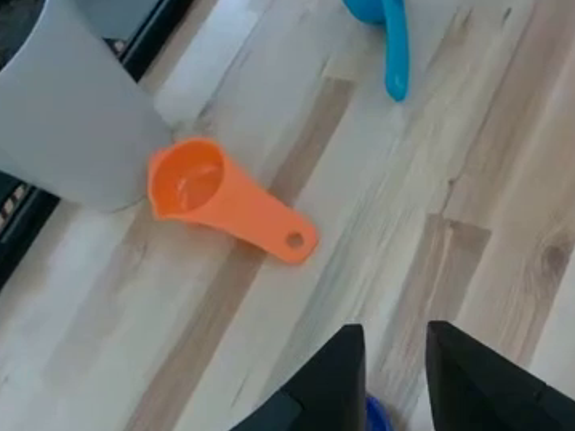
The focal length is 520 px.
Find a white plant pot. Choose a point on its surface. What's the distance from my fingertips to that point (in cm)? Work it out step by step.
Where the fingertips would meet: pixel (394, 346), depth ≈ 11.0 cm
White plant pot: pixel (61, 124), depth ≈ 33.3 cm
Ahead = object depth − fingertip depth = 33.3 − 11.0 = 22.3 cm
Right of the fingertips ≈ -19.4 cm
Down from the fingertips ≈ -10.4 cm
Straight-line distance = √(ahead² + right² + down²) = √(22.3² + (-19.4)² + (-10.4)²) = 31.3 cm
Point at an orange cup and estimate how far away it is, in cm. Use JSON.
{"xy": [197, 180], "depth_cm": 38.5}
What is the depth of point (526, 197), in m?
0.29
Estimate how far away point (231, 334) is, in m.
0.33
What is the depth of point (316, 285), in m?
0.32
